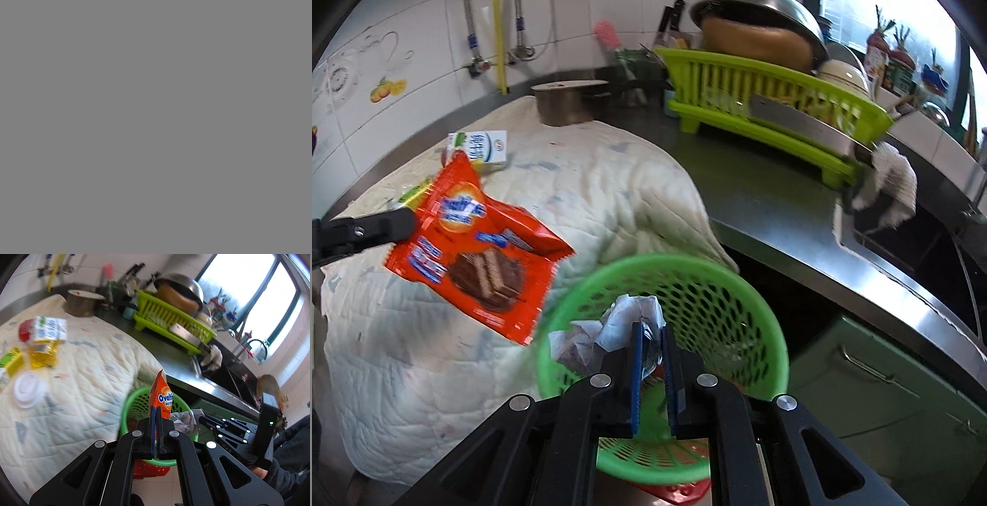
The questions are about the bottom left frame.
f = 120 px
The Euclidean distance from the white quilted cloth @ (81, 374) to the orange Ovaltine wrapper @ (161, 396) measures 20.2 centimeters.
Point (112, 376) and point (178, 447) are 24.8 centimeters apart.
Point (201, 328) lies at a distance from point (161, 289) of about 25.5 centimeters.
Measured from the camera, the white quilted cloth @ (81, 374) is 23.4 centimeters away.
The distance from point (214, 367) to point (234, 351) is 54.1 centimeters.
